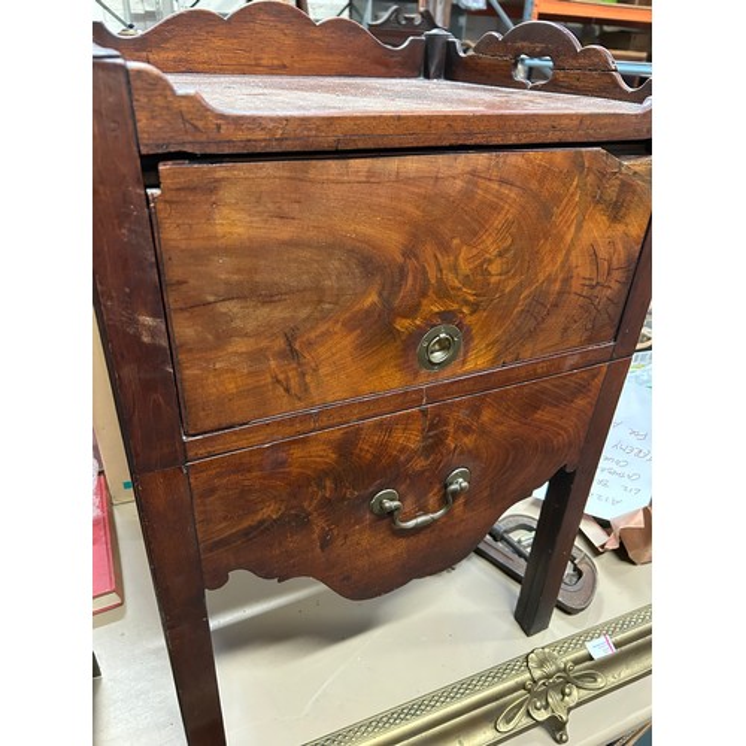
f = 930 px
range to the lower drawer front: 960 mm
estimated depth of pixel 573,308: 978 mm
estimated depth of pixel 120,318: 778 mm
